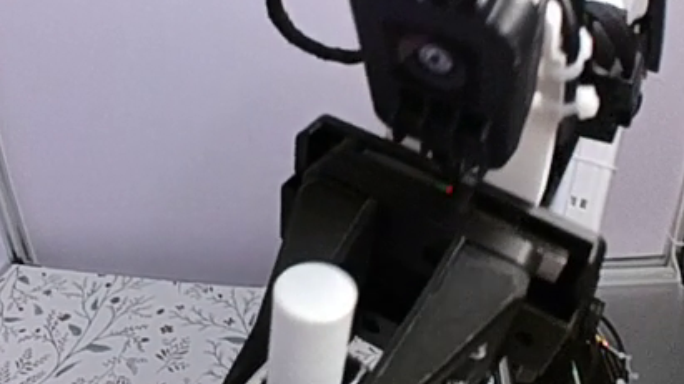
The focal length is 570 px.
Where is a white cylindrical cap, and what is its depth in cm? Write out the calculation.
Location: (317, 296)
Edge pixels: (271, 335), (348, 341)
Span in the image = sqrt((348 - 271)^2 + (341 - 335)^2) = 77 px
Physical span: about 1.5 cm
Distance from the camera = focal length * physical span / span in the image = 570 * 1.5 / 77 = 11.1 cm
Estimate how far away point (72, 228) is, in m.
0.840
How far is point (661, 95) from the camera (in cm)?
60.9
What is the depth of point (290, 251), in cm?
14.7
